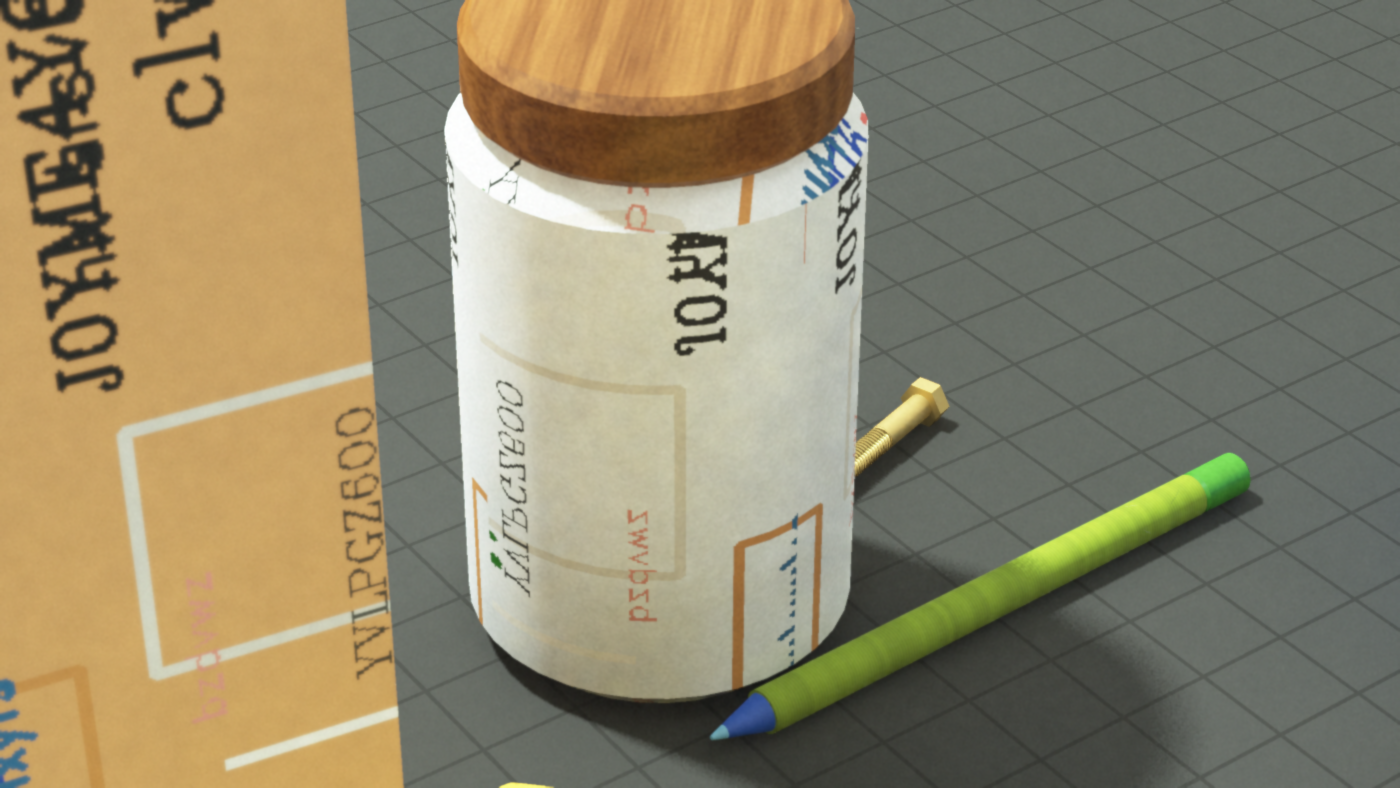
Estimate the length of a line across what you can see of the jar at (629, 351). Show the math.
Physical size: about 6.4 cm
Endpoints: (457, 351), (859, 351)
Size in pixels = 859 - 457 = 402 px
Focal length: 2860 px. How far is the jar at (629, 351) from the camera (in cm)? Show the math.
Depth = focal length * physical size / size in pixels = 2860 * 6.4 / 402 = 45.5 cm
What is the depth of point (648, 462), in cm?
44.0
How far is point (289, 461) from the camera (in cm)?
31.2
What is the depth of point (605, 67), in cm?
41.7
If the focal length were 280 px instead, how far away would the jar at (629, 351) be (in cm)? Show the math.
Depth = focal length * physical size / size in pixels = 280 * 6.4 / 402 = 4.5 cm
